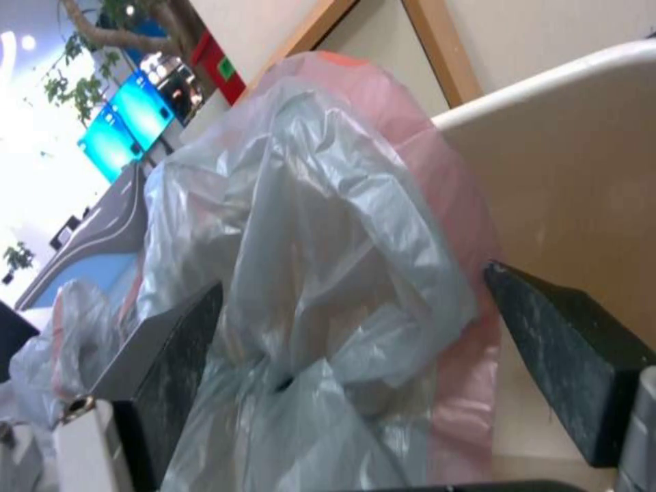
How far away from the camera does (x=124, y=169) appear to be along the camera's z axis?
18.855 feet

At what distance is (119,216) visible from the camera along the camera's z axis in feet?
18.233

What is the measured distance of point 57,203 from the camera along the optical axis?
5.259 meters

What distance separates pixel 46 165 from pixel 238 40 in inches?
237.62

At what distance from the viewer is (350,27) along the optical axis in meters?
0.344

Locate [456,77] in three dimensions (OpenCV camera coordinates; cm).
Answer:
(14.5, -14.5, 37.7)

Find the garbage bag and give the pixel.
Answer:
[315, 273]

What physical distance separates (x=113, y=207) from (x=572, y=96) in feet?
21.626

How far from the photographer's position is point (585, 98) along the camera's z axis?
132 millimetres

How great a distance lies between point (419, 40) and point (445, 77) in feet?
0.134

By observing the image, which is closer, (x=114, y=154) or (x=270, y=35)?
(x=270, y=35)

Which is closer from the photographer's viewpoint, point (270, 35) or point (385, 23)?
point (385, 23)

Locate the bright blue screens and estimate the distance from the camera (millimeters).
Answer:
(130, 115), 5716 millimeters

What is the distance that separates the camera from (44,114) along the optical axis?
496.4cm

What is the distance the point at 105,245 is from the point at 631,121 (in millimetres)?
6534

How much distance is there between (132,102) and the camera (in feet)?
18.789

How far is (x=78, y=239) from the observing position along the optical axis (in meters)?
5.288

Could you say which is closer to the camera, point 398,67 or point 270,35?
point 398,67

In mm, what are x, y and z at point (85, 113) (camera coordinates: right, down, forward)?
(-3873, -1604, 5277)
